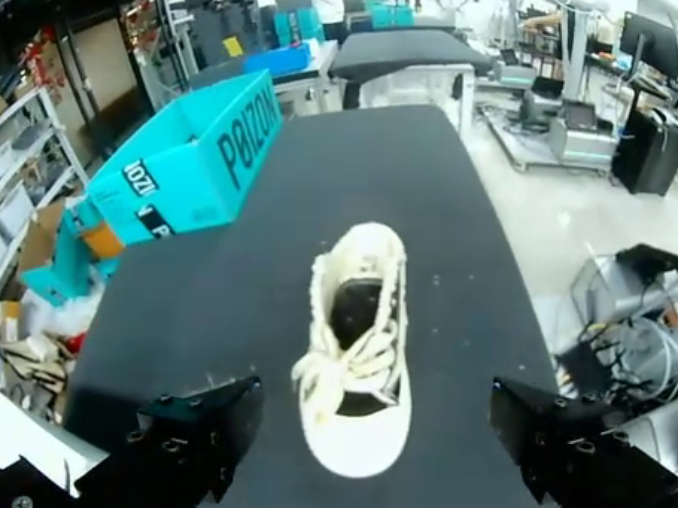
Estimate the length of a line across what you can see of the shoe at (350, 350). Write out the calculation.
Real size ≈ 7.8 cm
Endpoints: (308, 352), (405, 349)
Size in pixels = √((405 − 308)² + (352 − 349)²) = 97 px
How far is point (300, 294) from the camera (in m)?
0.371
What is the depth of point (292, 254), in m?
0.413
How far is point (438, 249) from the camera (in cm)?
40.3
